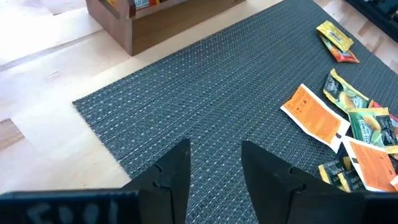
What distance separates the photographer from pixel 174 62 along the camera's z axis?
0.238 metres

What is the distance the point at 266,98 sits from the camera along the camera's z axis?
0.255m

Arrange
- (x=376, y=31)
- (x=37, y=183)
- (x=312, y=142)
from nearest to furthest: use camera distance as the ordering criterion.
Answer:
1. (x=37, y=183)
2. (x=312, y=142)
3. (x=376, y=31)

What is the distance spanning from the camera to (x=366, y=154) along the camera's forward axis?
0.812ft

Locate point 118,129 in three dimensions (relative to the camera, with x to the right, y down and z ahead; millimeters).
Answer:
(-75, 14, 184)

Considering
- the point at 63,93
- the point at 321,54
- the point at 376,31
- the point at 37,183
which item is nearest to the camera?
the point at 37,183

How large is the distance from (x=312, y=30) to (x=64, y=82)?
1.293ft

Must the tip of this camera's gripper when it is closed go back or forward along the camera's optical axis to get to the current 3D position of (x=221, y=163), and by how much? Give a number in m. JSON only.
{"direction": "forward", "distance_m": 0.089}

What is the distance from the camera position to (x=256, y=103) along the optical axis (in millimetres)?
246

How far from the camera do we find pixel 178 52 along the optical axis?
9.68 inches

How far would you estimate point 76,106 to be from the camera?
182mm

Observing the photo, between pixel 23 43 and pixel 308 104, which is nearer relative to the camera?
pixel 23 43

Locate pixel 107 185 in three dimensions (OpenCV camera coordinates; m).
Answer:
(-0.076, 0.058, 0.162)

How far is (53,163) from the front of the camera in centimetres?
15.7

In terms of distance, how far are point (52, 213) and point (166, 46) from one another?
0.232 metres

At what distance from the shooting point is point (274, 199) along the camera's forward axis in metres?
0.071

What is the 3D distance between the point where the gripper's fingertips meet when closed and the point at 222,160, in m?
0.096

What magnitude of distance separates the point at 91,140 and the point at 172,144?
7.2 centimetres

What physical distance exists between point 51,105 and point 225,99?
17.1 cm

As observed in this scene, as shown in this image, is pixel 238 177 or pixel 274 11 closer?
pixel 238 177

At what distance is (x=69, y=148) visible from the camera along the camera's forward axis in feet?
0.542

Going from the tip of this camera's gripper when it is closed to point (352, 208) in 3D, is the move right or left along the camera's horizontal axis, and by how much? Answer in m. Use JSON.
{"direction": "right", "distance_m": 0.020}

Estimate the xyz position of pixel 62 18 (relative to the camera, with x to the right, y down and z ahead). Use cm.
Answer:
(-15.2, -10.4, 21.8)

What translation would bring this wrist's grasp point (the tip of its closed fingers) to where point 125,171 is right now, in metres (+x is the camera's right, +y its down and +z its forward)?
(-0.074, 0.030, 0.061)

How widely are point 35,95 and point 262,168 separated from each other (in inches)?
7.84

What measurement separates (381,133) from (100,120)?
13.93 inches

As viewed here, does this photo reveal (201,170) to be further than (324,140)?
No
